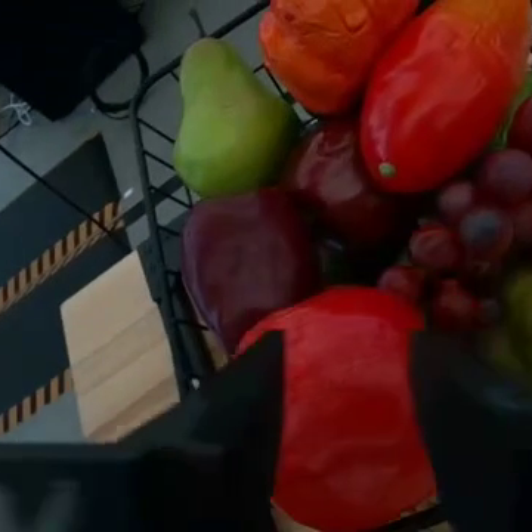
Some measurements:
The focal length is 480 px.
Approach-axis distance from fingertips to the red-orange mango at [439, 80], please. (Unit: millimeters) Estimated 91 millimeters.
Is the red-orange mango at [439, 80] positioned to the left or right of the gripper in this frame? Hmm, right.
